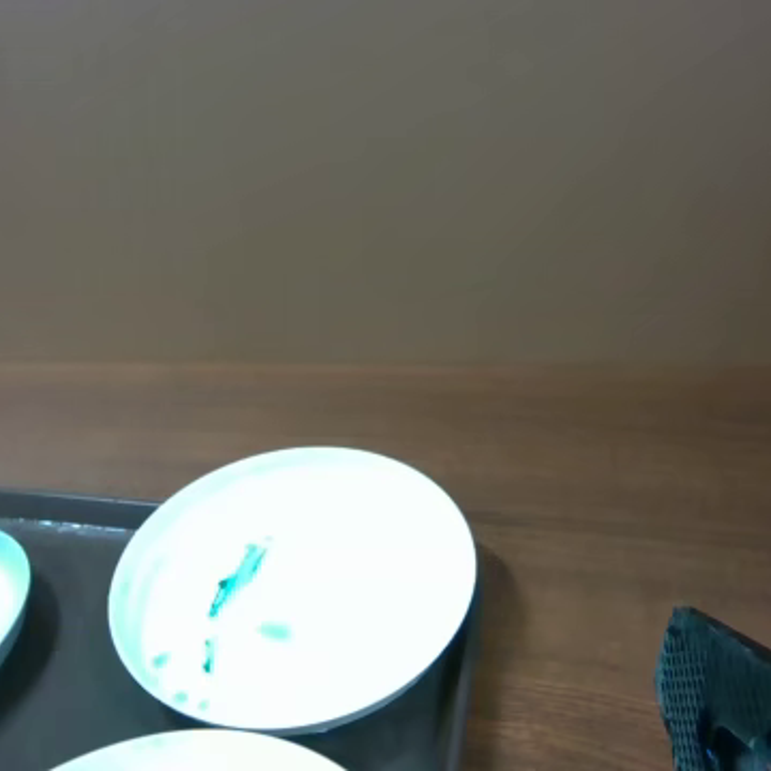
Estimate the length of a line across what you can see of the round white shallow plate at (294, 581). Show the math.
Actual span ≈ 17.6 cm
Opposite edges: (121, 654), (467, 528)
Span in the image = sqrt((467 - 121)^2 + (654 - 528)^2) = 368 px
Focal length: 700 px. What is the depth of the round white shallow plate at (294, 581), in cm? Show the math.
Distance = focal length * actual span / span in the image = 700 * 17.6 / 368 = 33.5 cm
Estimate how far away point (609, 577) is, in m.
0.363
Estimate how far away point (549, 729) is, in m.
0.285
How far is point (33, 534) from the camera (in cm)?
44.9
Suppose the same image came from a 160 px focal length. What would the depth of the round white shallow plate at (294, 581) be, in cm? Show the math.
Distance = focal length * actual span / span in the image = 160 * 17.6 / 368 = 7.7 cm
